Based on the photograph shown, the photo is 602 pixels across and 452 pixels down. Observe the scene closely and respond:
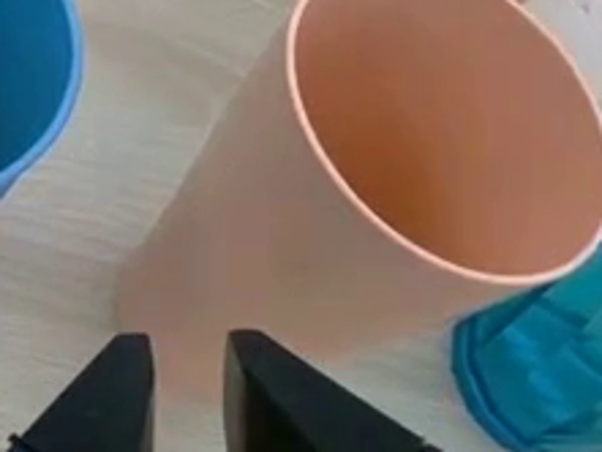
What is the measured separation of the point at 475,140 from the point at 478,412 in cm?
12.4

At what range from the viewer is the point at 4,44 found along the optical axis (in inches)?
7.63

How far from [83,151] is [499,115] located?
0.440 feet

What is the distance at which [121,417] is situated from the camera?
7.8 cm

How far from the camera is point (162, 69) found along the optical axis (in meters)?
0.317

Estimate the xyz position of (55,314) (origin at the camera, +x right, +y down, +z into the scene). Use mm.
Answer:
(-74, 27, 258)

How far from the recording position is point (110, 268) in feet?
0.896

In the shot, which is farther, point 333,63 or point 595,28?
point 595,28

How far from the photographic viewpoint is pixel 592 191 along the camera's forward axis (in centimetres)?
19.8

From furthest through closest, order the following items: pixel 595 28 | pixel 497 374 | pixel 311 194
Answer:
pixel 595 28 > pixel 497 374 > pixel 311 194

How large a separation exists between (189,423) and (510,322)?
11.0 centimetres

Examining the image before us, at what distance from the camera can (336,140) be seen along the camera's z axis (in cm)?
24.0

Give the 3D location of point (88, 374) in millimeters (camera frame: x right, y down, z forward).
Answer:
(-22, 15, 89)

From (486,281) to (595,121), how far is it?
0.056 metres

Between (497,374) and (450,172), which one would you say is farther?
(497,374)

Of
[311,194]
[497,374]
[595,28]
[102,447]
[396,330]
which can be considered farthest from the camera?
[595,28]

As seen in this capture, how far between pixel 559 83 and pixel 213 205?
0.262ft

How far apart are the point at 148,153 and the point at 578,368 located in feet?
0.485

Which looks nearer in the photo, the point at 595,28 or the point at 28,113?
the point at 28,113

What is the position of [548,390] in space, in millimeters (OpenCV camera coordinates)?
(73, 51, 296)

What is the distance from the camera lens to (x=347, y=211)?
0.164 m

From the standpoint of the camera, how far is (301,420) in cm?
8.0

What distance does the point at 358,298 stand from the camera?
0.600ft
